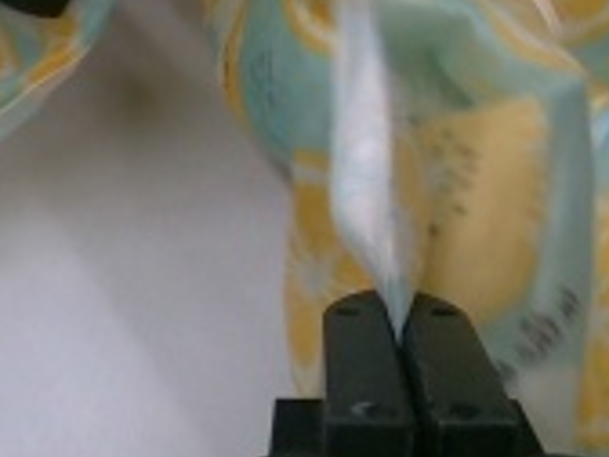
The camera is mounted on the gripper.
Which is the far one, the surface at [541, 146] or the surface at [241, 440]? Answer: surface at [241, 440]
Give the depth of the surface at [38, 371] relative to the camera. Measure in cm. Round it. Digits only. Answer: 19
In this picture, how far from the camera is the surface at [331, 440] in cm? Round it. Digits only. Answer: 7
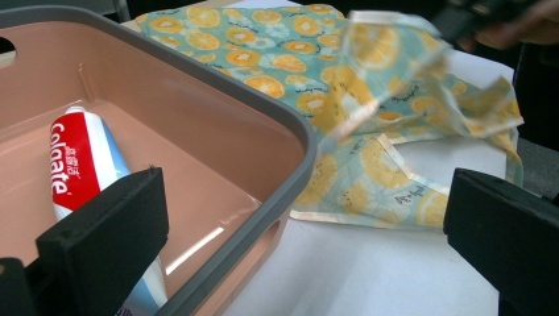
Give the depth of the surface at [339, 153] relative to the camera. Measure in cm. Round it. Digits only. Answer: 24
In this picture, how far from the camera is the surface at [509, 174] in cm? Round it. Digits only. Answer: 27
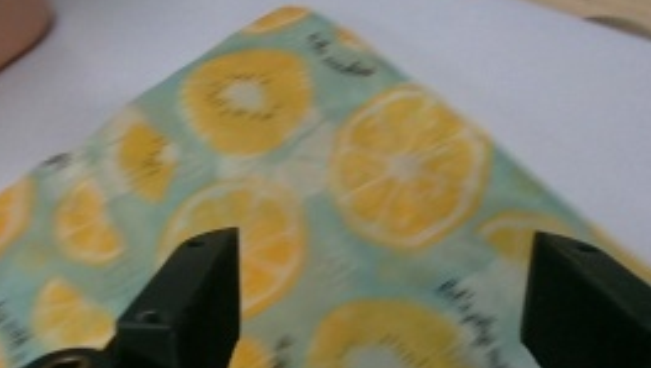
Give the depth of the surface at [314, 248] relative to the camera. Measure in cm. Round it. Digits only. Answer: 17
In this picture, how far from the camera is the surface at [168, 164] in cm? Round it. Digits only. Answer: 19
